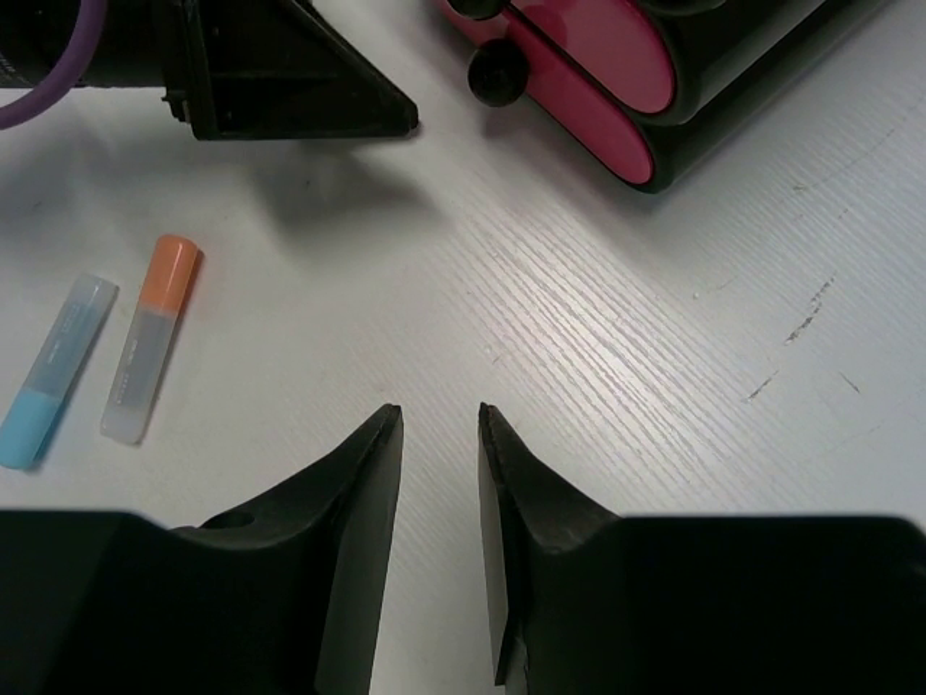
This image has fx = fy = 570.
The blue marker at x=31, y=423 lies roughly two hundred ninety-three millimetres from the fingertips.
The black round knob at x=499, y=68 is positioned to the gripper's right.
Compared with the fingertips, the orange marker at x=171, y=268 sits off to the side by one hundred fifty-nine millimetres to the left.
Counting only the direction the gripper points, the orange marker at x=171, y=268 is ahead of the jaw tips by one hundred fifty-five millimetres.
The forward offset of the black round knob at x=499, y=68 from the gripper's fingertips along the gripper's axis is one hundred ninety-two millimetres.
